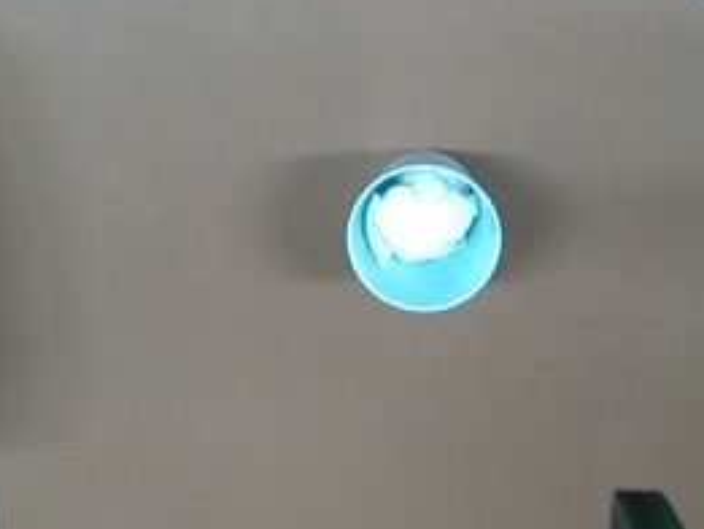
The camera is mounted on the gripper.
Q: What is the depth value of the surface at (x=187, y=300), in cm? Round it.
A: Approximately 63 centimeters
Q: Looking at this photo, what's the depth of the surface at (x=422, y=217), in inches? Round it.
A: Approximately 22 inches
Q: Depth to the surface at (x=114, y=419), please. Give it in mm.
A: Approximately 660 millimeters
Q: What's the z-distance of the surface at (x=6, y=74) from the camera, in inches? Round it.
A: Approximately 23 inches
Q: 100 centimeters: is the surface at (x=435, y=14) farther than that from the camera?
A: Nope
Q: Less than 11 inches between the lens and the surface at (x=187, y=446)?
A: Nope
